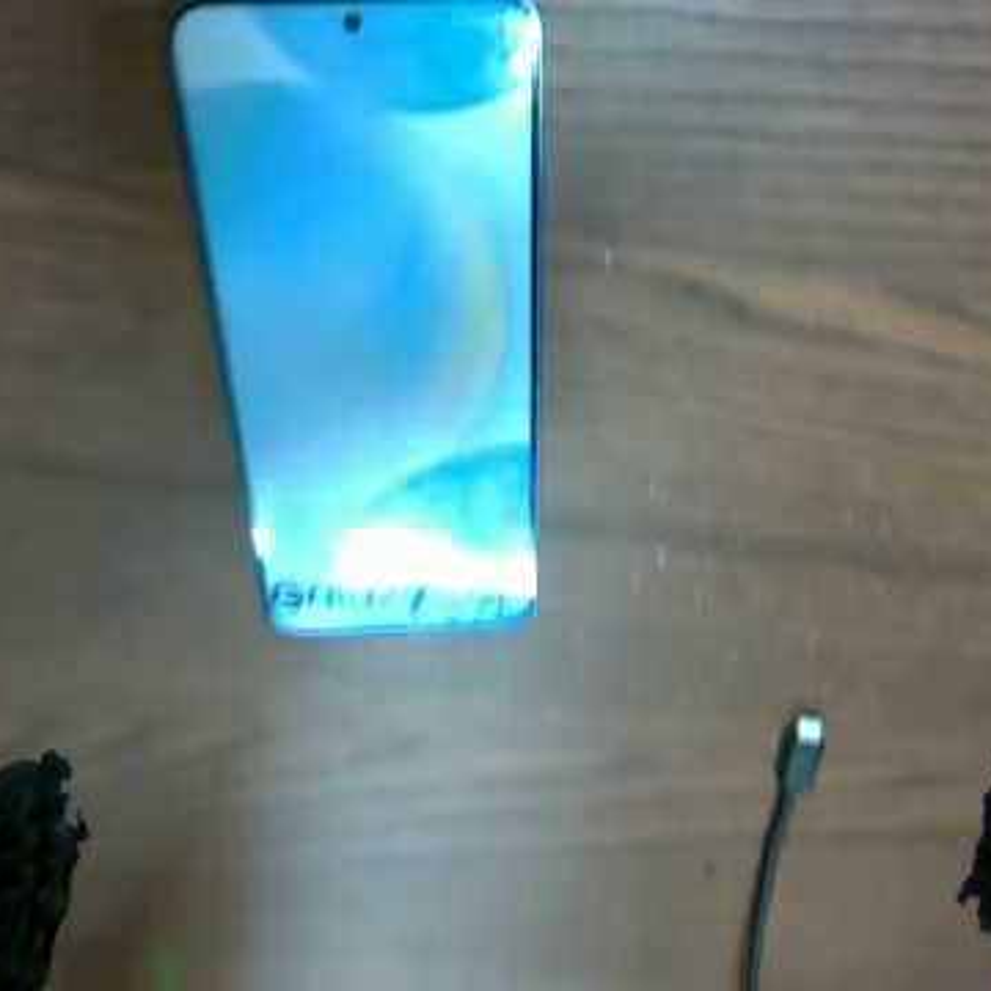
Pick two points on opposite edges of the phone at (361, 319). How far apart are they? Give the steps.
Physical size ≈ 7.4 cm
Opposite edges: (213, 319), (538, 319)
Size in pixels = 538 - 213 = 325 px
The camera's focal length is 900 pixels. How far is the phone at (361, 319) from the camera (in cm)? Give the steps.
Depth = focal length × physical size / size in pixels = 900 × 7.4 / 325 = 20.5 cm
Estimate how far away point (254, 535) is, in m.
0.232
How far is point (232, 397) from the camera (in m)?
0.213
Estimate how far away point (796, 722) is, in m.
0.292
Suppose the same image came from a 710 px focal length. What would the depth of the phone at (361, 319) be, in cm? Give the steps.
Depth = focal length × physical size / size in pixels = 710 × 7.4 / 325 = 16.2 cm
